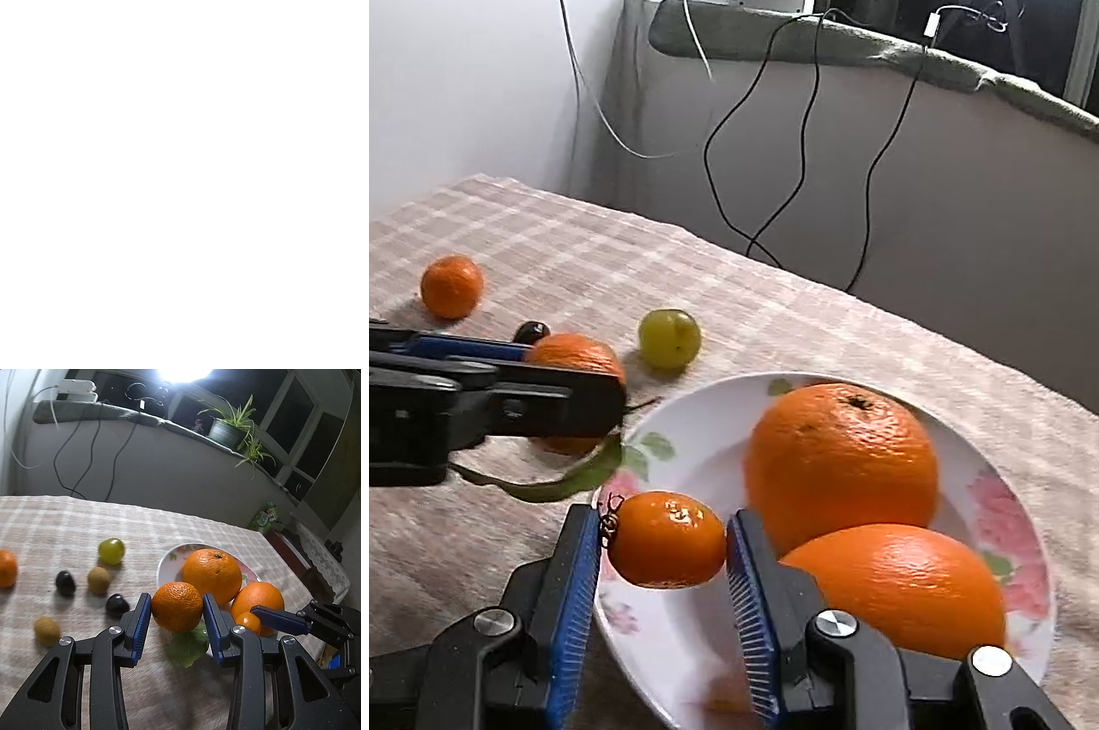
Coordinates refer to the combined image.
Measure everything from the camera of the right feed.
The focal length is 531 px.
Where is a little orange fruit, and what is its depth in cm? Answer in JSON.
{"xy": [667, 540], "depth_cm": 11.2}
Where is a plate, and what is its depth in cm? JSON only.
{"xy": [1032, 620], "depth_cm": 14.2}
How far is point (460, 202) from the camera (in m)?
0.441
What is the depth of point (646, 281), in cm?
35.3
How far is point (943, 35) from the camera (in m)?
0.442
